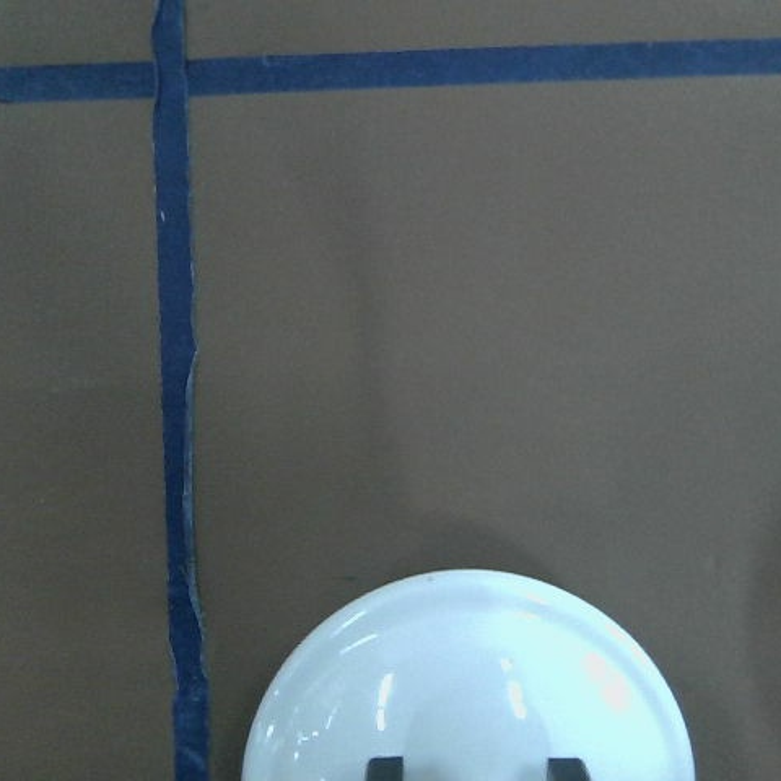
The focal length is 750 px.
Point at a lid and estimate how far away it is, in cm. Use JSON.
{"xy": [472, 682], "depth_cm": 17.9}
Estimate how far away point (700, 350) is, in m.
0.198
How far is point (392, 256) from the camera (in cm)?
19.8
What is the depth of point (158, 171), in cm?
19.9
